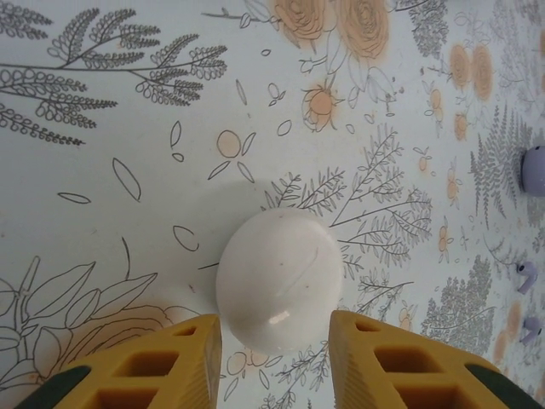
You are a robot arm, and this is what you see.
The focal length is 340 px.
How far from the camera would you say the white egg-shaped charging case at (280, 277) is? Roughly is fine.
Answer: 10 cm
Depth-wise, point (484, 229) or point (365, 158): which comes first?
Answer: point (365, 158)
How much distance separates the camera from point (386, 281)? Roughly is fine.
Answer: 18 cm
